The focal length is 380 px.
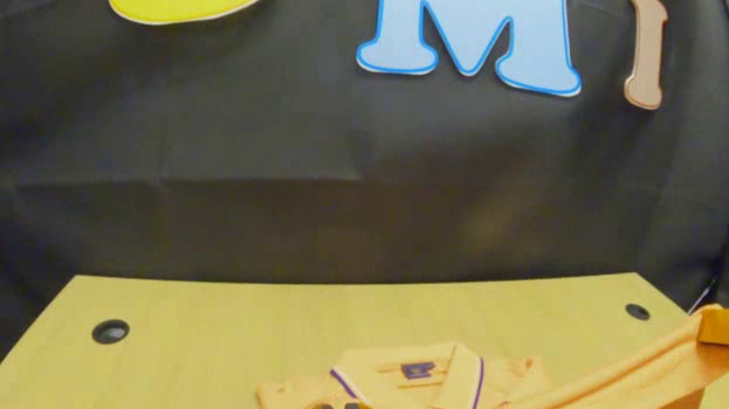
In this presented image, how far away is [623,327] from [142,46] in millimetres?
925

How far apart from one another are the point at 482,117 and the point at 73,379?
0.70 m

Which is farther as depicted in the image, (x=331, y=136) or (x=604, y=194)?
(x=604, y=194)

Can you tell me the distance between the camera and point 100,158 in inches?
18.76

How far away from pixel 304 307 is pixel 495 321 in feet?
0.96

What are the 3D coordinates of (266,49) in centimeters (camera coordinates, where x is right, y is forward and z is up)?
(-13.3, 47.8, 25.4)

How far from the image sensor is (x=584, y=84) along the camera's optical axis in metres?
0.56

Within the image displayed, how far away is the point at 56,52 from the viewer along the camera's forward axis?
40.1cm

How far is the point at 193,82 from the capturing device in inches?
18.64

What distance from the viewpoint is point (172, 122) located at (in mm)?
485

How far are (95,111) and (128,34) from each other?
5.71 inches

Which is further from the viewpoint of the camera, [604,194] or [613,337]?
[604,194]

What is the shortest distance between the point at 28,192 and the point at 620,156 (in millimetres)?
1112

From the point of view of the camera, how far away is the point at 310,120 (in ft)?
1.72

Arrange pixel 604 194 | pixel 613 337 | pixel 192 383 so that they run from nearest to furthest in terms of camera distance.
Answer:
pixel 192 383 → pixel 613 337 → pixel 604 194

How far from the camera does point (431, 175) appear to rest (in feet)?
1.90

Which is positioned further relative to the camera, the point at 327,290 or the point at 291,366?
the point at 327,290

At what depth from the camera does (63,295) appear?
1.477ft

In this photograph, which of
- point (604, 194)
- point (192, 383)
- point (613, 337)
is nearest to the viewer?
point (192, 383)

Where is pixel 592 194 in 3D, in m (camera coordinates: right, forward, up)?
(0.448, 0.638, 0.034)

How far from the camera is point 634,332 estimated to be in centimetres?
48.5

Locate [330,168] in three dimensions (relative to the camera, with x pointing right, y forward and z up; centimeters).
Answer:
(-4.9, 54.9, 6.0)

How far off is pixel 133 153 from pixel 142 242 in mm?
167
